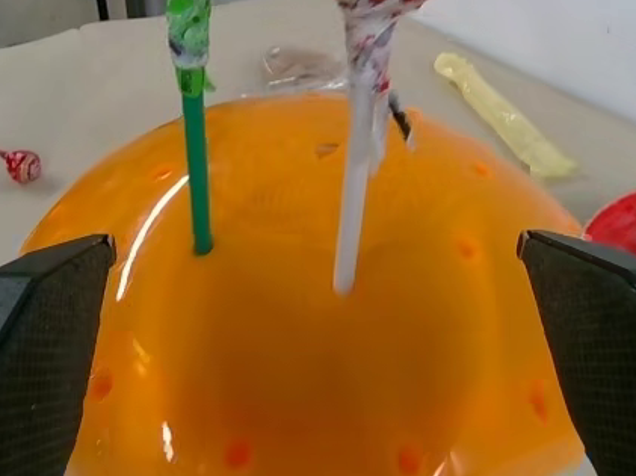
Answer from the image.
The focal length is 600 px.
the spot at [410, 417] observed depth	0.11 m
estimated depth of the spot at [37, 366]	0.07 m
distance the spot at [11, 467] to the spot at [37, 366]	0.01 m
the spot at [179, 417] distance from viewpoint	0.11 m
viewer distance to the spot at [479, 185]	0.15 m
